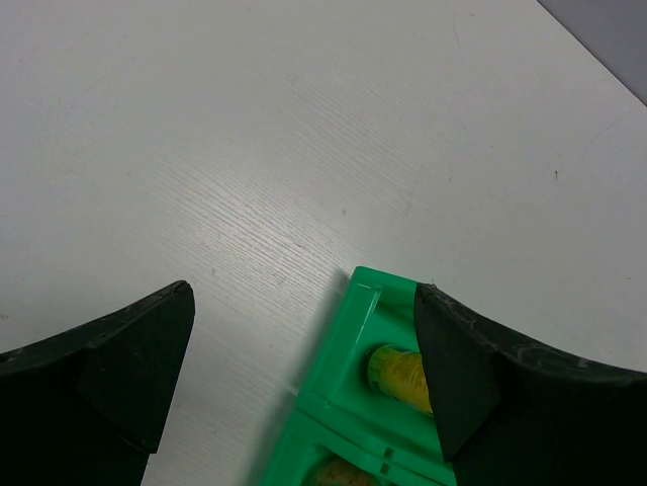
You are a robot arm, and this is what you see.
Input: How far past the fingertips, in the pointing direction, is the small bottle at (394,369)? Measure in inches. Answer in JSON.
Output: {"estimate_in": 1.4}
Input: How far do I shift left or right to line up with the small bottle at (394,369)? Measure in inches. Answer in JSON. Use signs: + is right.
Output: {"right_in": 2.5}
